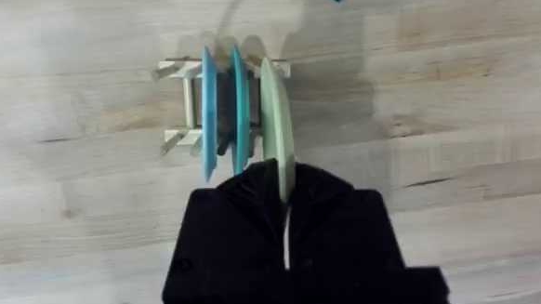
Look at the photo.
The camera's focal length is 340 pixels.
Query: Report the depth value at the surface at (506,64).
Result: 13.6 in.
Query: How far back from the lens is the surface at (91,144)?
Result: 14.3 in.
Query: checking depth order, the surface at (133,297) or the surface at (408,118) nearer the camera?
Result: The surface at (408,118).
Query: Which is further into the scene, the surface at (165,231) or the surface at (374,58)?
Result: The surface at (165,231).
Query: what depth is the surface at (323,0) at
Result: 12.8 in.
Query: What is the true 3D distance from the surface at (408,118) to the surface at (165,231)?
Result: 11.8 in.
